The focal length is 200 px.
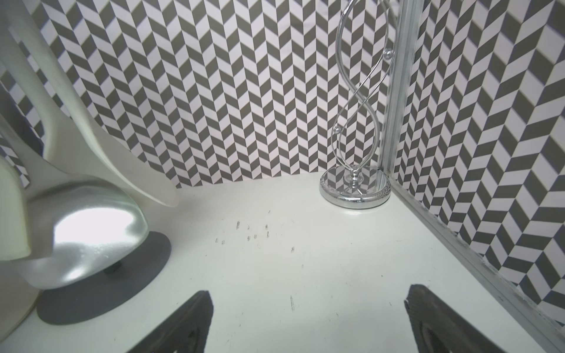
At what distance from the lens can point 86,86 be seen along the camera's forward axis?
1.228 feet

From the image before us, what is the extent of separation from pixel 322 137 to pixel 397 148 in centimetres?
18.6

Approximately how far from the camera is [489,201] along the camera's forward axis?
0.953ft

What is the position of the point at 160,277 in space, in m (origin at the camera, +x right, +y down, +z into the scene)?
(-0.176, 0.118, 0.262)

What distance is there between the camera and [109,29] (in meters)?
0.343

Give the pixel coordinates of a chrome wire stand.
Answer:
[354,189]

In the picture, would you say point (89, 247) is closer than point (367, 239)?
Yes

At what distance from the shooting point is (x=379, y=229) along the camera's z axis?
321mm

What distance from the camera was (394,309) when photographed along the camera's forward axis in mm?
216

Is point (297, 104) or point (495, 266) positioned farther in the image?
point (297, 104)

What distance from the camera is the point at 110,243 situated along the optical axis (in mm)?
217

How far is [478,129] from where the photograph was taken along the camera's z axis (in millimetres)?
295

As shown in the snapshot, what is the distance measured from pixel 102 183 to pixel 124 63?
276mm

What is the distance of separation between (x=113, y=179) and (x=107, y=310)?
0.140 meters

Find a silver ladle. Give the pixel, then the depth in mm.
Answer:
(88,231), 204 mm

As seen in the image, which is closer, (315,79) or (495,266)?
(495,266)

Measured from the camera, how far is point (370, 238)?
12.12 inches

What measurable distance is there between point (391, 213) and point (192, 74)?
45.4 centimetres

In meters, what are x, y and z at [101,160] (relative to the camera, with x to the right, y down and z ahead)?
(-0.195, -0.021, 0.201)
